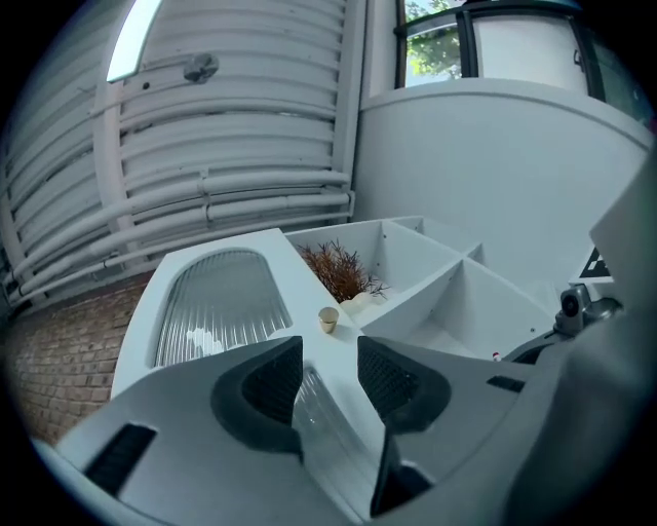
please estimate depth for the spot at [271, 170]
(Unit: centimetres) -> 114.7 centimetres
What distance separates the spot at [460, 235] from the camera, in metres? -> 0.557 metres
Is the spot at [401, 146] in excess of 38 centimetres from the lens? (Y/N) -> Y
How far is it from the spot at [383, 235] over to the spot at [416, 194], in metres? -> 0.550 metres
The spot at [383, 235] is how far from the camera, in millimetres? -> 597 millimetres
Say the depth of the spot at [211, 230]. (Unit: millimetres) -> 816 millimetres
